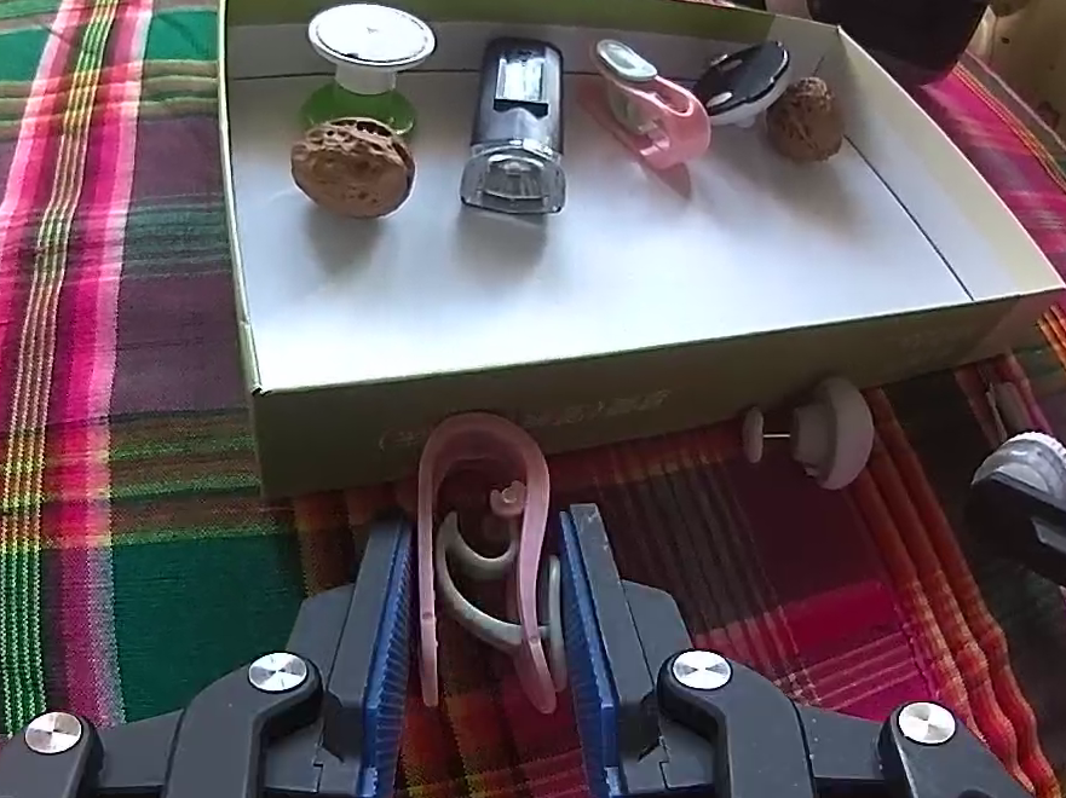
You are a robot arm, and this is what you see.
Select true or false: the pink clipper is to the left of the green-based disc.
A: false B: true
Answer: A
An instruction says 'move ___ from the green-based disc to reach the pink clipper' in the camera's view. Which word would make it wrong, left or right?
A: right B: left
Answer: B
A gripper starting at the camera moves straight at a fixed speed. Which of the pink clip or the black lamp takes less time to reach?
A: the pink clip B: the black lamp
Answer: A
